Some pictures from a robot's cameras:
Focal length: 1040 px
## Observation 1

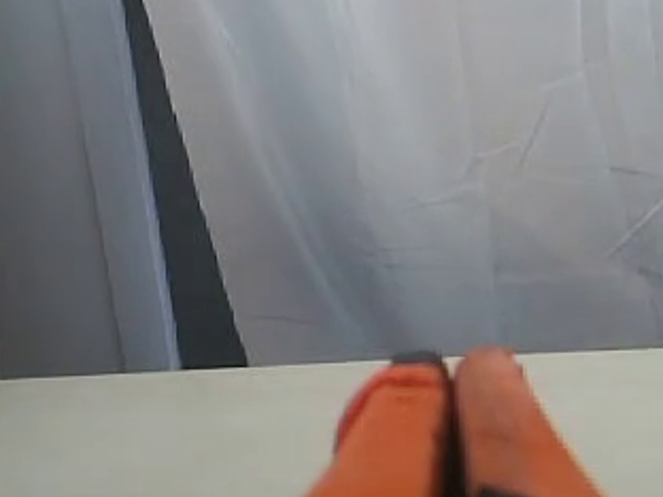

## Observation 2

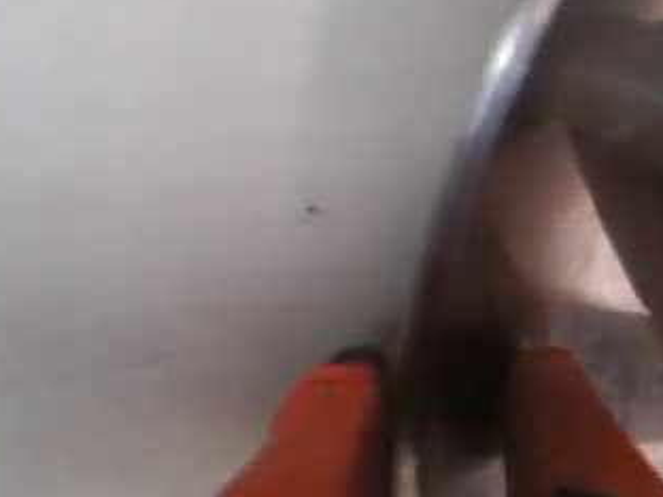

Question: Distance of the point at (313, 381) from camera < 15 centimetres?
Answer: yep

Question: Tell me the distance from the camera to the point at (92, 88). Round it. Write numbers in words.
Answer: eleven centimetres

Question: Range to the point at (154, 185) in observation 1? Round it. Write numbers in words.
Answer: one hundred two centimetres

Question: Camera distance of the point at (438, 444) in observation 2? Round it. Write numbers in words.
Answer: eleven centimetres

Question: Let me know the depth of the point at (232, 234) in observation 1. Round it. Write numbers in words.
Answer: ninety centimetres

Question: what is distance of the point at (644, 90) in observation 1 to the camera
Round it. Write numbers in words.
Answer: seventy-seven centimetres

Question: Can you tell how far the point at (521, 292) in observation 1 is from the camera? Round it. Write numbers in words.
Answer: eighty-five centimetres

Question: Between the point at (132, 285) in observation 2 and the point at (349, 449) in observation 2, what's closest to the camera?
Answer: the point at (349, 449) in observation 2

